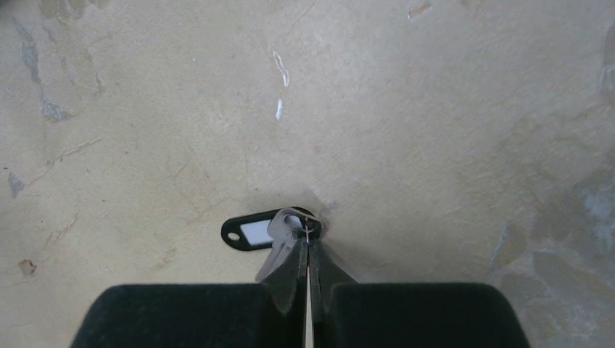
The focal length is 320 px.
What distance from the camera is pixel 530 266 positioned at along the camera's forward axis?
12.9 centimetres

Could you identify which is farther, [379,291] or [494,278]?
[494,278]

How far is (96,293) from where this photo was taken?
0.216 meters

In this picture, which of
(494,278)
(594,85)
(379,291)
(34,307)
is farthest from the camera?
(34,307)

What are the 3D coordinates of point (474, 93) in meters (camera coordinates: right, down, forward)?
(0.065, -0.034, 0.126)

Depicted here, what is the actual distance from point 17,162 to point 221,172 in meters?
0.170

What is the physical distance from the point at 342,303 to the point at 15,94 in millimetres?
280

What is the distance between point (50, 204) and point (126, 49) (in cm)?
12.7

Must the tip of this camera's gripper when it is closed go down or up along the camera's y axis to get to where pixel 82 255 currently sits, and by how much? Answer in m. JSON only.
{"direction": "down", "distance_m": 0.027}

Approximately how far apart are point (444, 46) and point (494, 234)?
0.264ft

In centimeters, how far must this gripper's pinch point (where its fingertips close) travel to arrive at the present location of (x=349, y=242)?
2.0

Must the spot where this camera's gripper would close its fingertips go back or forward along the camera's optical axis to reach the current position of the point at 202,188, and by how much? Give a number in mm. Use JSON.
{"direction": "forward", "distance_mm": 26}

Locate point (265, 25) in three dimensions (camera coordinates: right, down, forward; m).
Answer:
(-0.023, -0.073, 0.149)

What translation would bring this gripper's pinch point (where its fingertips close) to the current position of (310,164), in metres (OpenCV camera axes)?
(0.001, -0.033, 0.004)

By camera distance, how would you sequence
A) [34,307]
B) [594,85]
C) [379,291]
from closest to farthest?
[379,291], [594,85], [34,307]

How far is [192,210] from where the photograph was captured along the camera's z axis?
0.179 metres

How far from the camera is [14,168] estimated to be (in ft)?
0.732

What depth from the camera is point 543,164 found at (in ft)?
0.400

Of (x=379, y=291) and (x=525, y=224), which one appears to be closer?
(x=379, y=291)

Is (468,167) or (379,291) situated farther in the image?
(468,167)

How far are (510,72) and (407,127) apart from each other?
0.043m

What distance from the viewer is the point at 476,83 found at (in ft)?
0.410

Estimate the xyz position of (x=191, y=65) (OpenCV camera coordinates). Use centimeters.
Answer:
(-6.4, -5.9, 16.5)

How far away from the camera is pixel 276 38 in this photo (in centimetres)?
14.8

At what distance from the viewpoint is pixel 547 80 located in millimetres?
117

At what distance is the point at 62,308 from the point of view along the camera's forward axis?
9.07 inches

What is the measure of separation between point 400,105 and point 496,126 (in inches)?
1.52
